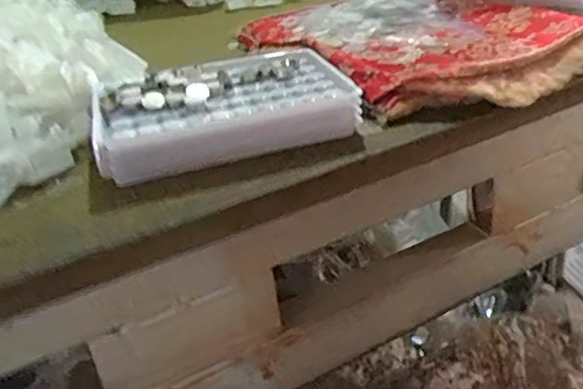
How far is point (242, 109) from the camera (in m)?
0.311
